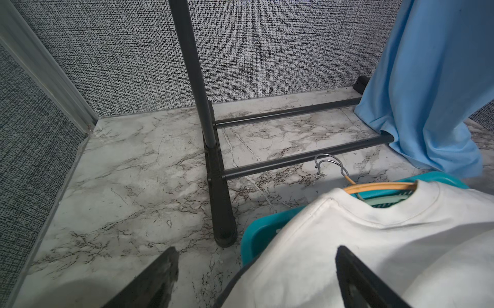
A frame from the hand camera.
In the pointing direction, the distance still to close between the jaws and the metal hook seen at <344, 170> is 27 cm.
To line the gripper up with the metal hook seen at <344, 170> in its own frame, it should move 21 cm right and 11 cm down.
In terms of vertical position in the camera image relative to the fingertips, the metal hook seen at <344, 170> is further up.
